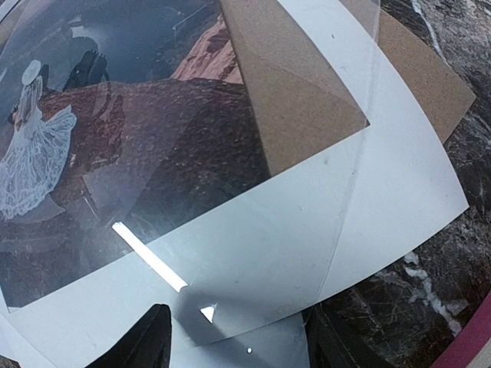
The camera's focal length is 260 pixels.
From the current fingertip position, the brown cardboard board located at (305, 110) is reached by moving 2.6 centimeters to the right, 7.1 centimeters up and 4.0 centimeters forward.
